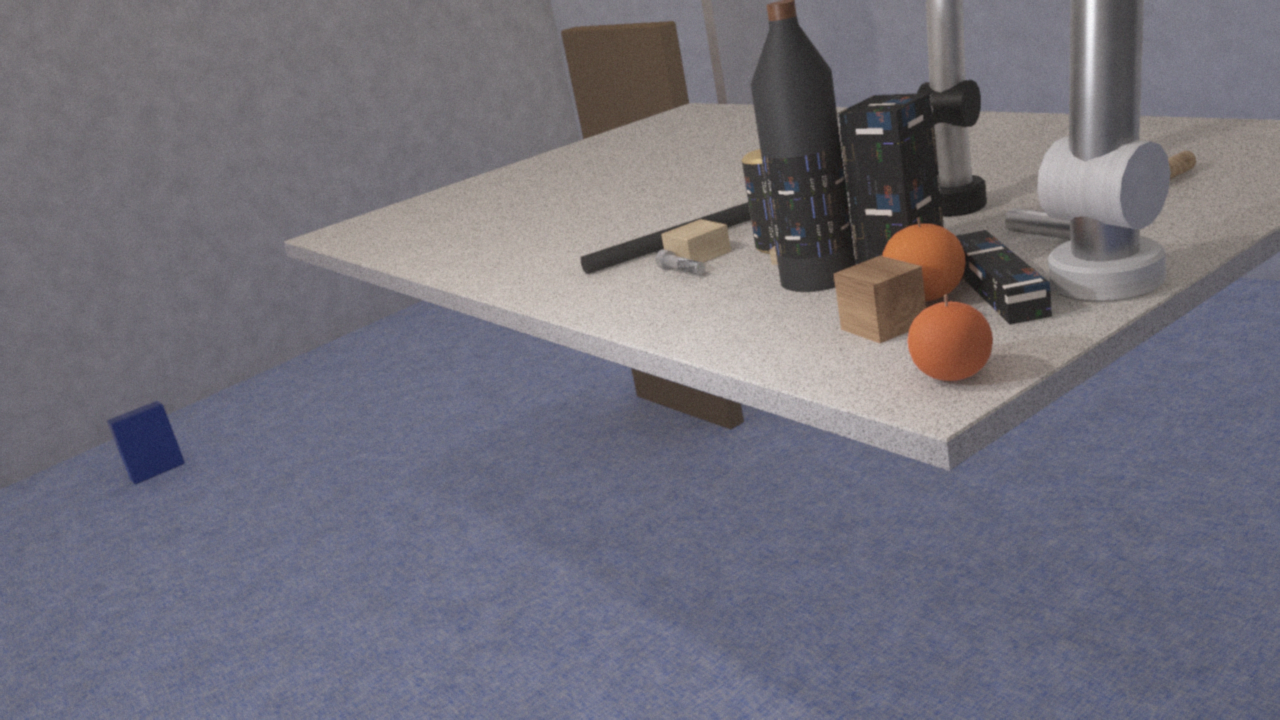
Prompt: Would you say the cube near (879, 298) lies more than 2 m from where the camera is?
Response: nope

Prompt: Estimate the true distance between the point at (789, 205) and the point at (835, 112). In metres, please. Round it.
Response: 0.1 m

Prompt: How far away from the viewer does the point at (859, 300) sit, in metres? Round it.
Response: 1.1 m

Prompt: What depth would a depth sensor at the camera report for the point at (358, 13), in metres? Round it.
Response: 4.3 m

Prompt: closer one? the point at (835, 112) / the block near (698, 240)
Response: the point at (835, 112)

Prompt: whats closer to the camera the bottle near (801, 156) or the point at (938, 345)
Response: the point at (938, 345)

